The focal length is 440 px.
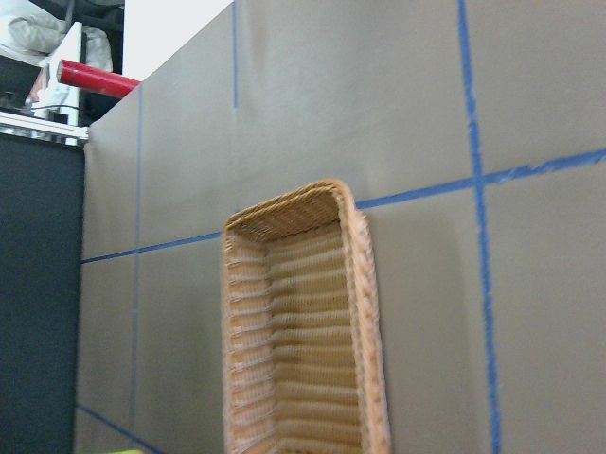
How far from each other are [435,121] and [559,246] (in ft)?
0.56

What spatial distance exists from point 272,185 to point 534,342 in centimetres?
39.9

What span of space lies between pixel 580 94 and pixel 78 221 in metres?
1.31

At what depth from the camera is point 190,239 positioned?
0.82m

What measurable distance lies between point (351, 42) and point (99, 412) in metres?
1.07

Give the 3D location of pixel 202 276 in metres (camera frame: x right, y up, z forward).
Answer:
(-0.181, -0.091, 0.778)

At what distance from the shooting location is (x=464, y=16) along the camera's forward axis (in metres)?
0.43

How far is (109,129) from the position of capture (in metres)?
1.20

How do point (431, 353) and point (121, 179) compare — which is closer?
point (431, 353)

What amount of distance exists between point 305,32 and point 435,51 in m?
0.22

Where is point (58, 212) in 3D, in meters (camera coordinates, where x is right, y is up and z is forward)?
(-0.714, 0.039, 1.270)

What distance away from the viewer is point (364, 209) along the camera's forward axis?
1.676ft

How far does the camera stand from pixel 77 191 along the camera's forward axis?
131.0 centimetres

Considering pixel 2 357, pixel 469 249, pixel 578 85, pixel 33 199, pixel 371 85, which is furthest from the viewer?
pixel 33 199

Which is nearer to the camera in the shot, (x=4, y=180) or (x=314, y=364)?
(x=314, y=364)

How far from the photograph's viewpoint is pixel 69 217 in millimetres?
1289

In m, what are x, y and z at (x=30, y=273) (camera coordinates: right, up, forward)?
(-0.757, -0.134, 1.210)

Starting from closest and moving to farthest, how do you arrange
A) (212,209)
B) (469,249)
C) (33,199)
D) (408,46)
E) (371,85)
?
(469,249)
(408,46)
(371,85)
(212,209)
(33,199)

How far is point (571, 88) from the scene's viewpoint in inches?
14.06

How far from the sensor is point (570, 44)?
1.180 ft

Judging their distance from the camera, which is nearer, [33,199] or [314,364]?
[314,364]

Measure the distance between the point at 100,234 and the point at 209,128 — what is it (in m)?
0.58

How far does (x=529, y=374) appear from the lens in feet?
1.20
